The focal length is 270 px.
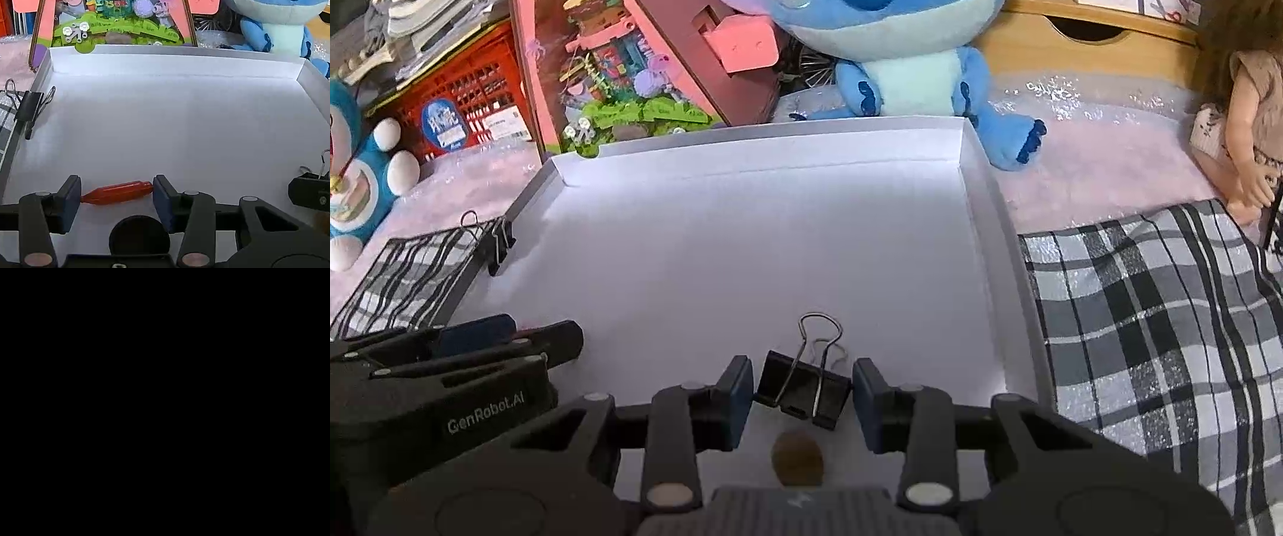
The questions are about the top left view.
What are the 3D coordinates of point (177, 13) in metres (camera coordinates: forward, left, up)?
(0.237, -0.015, 0.114)

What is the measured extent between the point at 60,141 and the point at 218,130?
125 millimetres

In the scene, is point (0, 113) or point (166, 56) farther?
point (166, 56)

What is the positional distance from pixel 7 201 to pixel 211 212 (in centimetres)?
11.4

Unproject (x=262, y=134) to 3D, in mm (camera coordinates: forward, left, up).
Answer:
(223, -85, -1)

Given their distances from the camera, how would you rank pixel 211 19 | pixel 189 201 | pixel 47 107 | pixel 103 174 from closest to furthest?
1. pixel 189 201
2. pixel 103 174
3. pixel 47 107
4. pixel 211 19

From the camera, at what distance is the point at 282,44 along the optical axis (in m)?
0.278

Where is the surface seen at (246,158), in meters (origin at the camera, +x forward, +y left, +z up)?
(0.203, -0.064, -0.019)

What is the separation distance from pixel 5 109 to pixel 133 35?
0.143m

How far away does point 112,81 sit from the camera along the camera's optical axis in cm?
24.4

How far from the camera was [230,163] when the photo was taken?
19.7cm

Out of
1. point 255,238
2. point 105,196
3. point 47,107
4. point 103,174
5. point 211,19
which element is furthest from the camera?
point 211,19

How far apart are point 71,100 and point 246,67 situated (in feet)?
0.599

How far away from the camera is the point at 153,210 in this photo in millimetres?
160

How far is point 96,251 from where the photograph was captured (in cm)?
13.7

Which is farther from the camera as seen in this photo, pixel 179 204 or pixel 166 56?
pixel 166 56

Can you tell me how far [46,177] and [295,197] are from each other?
175mm

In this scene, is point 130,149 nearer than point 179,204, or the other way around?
point 179,204

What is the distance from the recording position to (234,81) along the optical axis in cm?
27.0

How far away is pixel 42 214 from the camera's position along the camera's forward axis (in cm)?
7.7

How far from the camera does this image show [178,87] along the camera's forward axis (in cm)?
25.0

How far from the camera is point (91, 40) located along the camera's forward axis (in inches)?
9.66

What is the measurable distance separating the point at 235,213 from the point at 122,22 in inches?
8.51
